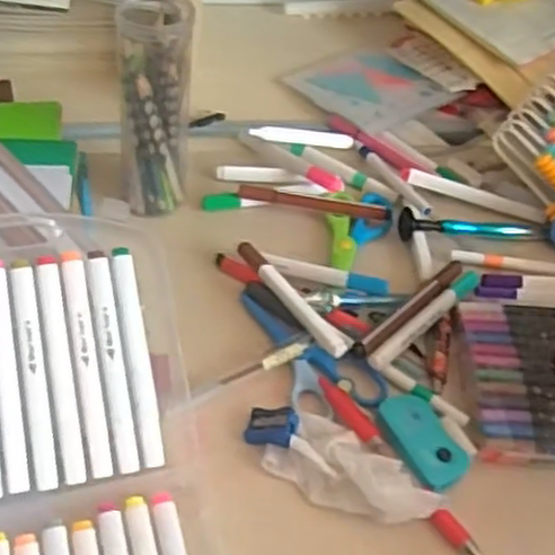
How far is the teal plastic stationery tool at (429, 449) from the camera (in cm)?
51.1
